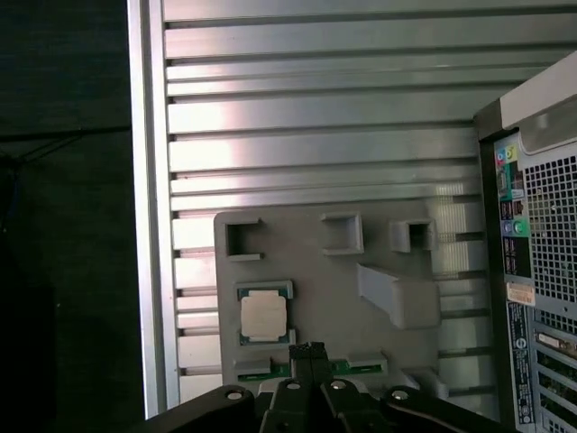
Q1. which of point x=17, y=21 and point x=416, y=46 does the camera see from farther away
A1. Point x=17, y=21, it's more distant.

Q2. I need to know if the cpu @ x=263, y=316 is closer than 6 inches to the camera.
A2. nope

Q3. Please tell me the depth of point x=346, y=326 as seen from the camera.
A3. It's about 14.1 inches away.

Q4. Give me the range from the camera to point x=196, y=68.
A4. Approximately 14.7 inches.

